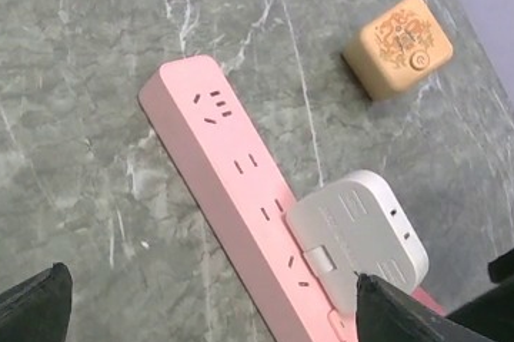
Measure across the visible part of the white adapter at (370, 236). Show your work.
True span: about 5.6 cm
Opposite edges: (311, 269), (406, 217)
Span in pixels = sqrt((406 - 311)^2 + (269 - 217)^2) = 108 px
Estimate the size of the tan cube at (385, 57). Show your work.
True span: about 6.9 cm
Opposite edges: (357, 77), (437, 22)
Span in pixels = sqrt((437 - 357)^2 + (77 - 22)^2) = 97 px
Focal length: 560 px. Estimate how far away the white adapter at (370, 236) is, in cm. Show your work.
Distance = focal length * true span / span in pixels = 560 * 5.6 / 108 = 29.0 cm
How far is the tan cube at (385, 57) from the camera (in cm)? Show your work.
Distance = focal length * true span / span in pixels = 560 * 6.9 / 97 = 39.8 cm
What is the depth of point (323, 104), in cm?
41.7
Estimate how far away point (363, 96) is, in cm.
45.9
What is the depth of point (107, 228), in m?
0.26
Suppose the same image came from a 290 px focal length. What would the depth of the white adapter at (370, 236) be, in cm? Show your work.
Distance = focal length * true span / span in pixels = 290 * 5.6 / 108 = 15.0 cm
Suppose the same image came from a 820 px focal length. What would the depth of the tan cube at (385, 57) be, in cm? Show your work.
Distance = focal length * true span / span in pixels = 820 * 6.9 / 97 = 58.3 cm
